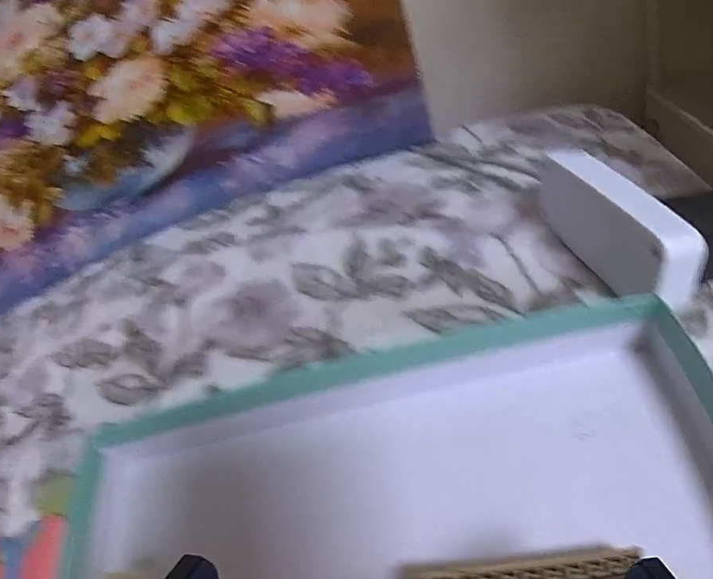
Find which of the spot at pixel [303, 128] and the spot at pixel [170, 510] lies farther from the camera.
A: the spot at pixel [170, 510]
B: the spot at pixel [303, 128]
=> B
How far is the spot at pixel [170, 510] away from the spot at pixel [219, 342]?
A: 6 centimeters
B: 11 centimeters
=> B
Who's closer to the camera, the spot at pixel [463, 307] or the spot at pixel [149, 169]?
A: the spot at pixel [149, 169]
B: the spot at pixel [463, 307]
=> B
